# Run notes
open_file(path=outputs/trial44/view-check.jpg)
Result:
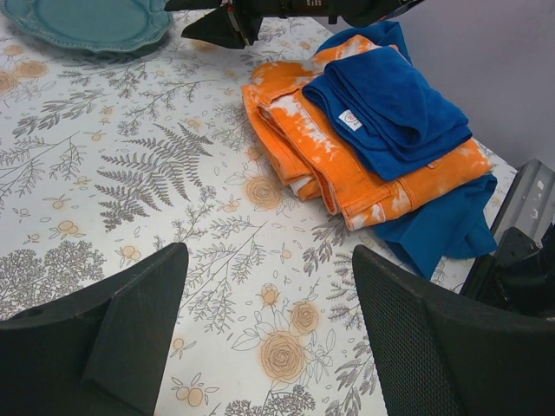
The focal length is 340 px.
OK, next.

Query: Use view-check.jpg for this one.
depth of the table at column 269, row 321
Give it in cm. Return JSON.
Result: {"answer_cm": 30.3}
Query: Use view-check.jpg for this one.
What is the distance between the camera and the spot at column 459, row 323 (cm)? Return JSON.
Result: {"answer_cm": 6.6}
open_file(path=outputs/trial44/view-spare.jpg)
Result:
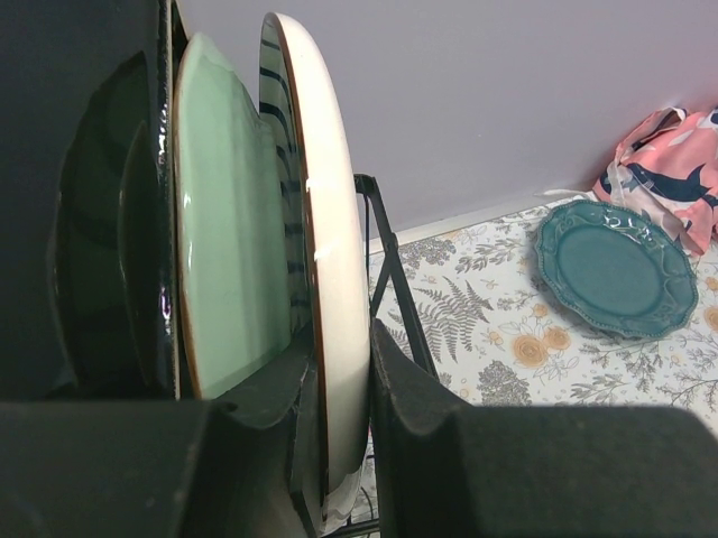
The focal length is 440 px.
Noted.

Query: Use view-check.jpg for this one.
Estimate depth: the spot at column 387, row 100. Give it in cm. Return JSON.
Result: {"answer_cm": 38.6}
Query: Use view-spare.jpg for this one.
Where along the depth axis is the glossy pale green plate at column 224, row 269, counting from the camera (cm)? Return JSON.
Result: {"answer_cm": 10.3}
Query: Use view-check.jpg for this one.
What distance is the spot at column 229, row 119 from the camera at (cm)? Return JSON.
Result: {"answer_cm": 42.5}
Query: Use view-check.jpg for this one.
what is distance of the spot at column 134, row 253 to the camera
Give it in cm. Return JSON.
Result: {"answer_cm": 30.3}
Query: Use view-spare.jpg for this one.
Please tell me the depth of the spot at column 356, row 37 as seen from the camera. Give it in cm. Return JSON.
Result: {"answer_cm": 34.1}
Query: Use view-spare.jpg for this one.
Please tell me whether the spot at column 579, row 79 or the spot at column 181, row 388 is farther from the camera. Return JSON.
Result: {"answer": "spot at column 579, row 79"}
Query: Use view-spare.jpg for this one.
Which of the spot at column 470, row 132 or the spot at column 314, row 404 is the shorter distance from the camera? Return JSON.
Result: {"answer": "spot at column 314, row 404"}
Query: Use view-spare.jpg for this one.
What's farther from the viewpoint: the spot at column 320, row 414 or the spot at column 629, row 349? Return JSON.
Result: {"answer": "spot at column 629, row 349"}
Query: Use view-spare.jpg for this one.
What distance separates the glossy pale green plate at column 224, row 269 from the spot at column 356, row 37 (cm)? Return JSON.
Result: {"answer_cm": 30.3}
